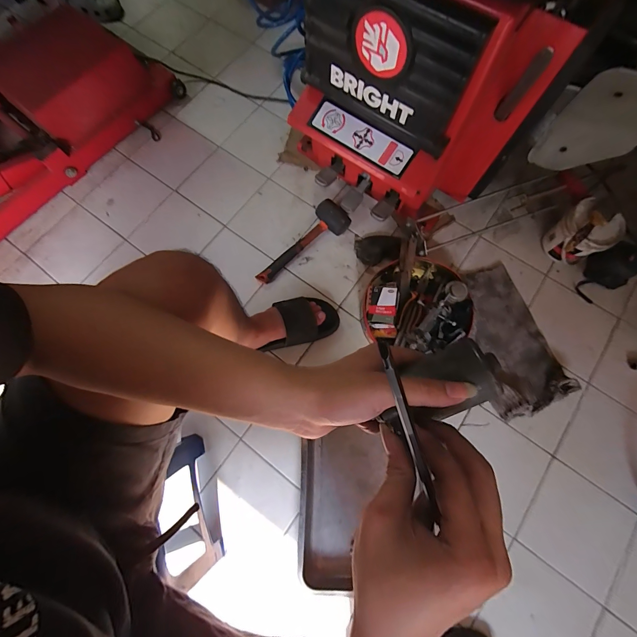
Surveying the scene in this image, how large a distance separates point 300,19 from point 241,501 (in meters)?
1.237

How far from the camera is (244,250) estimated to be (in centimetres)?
87.1

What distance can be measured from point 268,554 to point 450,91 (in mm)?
933

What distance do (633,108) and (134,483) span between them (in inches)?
39.11

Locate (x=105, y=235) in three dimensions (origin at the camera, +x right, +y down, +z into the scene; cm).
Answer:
(-59.0, -23.3, 88.1)

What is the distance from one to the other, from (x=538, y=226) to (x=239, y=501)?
100.3 centimetres

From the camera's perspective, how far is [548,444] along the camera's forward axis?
0.774 metres

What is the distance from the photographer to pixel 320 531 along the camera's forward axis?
2.397 feet

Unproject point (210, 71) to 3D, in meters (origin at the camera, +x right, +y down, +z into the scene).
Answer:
(-0.349, -0.801, 0.997)

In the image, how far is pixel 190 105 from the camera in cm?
99.0

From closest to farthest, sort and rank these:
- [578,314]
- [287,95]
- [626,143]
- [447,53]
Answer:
1. [447,53]
2. [626,143]
3. [578,314]
4. [287,95]

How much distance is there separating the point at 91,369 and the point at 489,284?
0.867 meters

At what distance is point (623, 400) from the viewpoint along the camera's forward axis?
793 mm

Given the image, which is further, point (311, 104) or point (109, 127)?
point (109, 127)

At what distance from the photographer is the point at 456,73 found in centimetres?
48.4

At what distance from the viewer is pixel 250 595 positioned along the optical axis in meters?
0.667

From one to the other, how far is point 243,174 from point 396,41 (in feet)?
1.814

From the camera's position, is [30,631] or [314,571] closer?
[30,631]

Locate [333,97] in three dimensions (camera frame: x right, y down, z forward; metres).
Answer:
(0.032, -0.469, 0.656)

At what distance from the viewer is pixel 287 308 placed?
0.796 metres

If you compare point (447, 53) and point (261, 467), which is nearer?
point (447, 53)

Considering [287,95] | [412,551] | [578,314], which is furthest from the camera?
[287,95]

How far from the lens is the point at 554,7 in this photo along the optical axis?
0.462 meters
